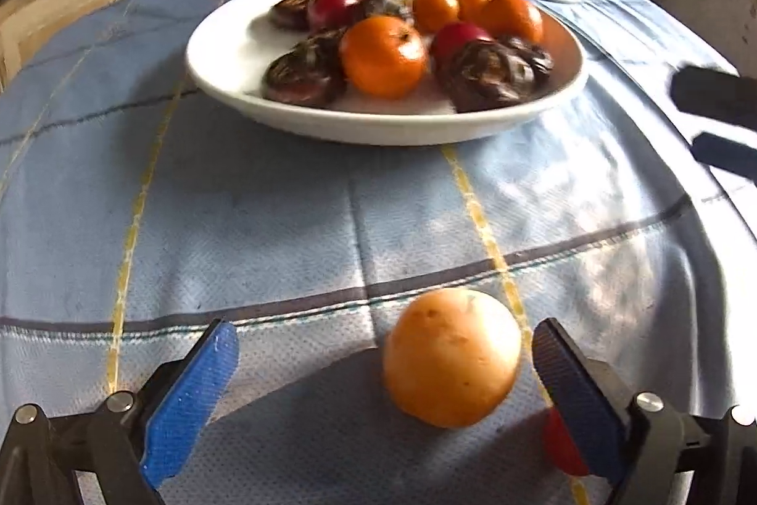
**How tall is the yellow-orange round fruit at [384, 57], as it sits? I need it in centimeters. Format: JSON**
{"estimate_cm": 5.1}

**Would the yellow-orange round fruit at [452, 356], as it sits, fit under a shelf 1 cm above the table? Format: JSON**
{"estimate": false}

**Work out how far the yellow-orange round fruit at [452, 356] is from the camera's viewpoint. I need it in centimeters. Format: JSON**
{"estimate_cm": 9.5}

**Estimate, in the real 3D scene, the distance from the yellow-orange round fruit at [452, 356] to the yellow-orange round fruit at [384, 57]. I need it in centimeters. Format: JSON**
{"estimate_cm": 13.7}

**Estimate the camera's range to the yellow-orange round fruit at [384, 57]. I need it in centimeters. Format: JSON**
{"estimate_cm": 16.9}

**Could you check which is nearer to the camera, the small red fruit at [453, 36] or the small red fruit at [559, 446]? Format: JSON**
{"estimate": "small red fruit at [559, 446]"}

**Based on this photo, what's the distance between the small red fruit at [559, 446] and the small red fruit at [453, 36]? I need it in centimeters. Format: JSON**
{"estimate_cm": 19.3}

